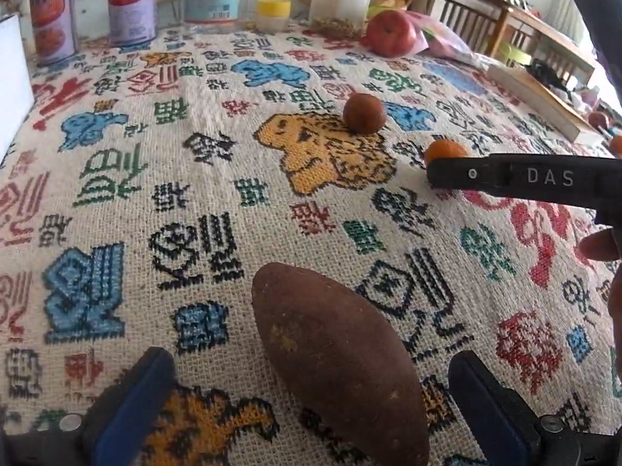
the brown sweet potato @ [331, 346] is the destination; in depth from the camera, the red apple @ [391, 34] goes closer
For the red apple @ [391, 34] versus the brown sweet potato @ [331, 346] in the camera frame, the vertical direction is up.
